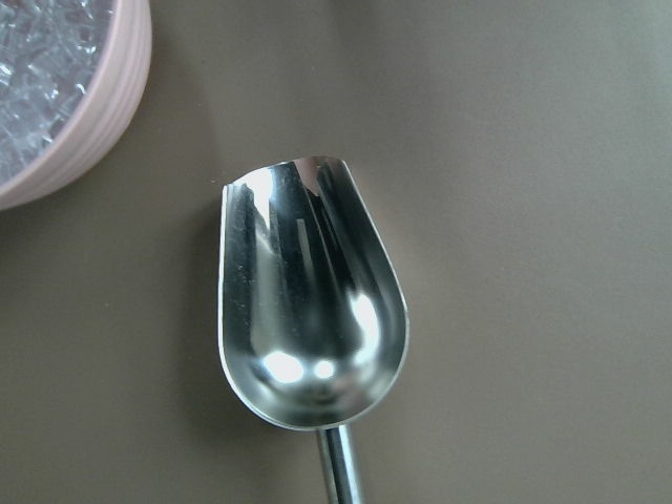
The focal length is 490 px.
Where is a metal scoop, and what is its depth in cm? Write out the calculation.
Location: (313, 320)
Edges: (219, 330), (406, 330)
Span in the image = 406 − 219 = 187 px
True span ≈ 9.7 cm
Depth = focal length × true span / span in the image = 490 × 9.7 / 187 = 25.4 cm
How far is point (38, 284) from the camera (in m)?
0.301
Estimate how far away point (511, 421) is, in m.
0.275
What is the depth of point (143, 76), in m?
0.250
